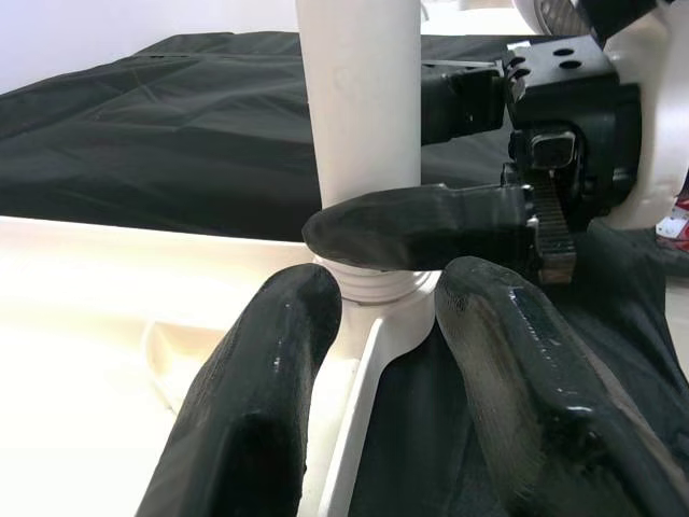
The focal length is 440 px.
Depth reading at the point at (528, 116)? Answer: 127 millimetres
In terms of distance from the camera, by what margin does the point at (403, 96) exceed the point at (287, 327)? Answer: 52 millimetres
What's the distance from my viewpoint to the point at (531, 226)? Answer: 117 millimetres
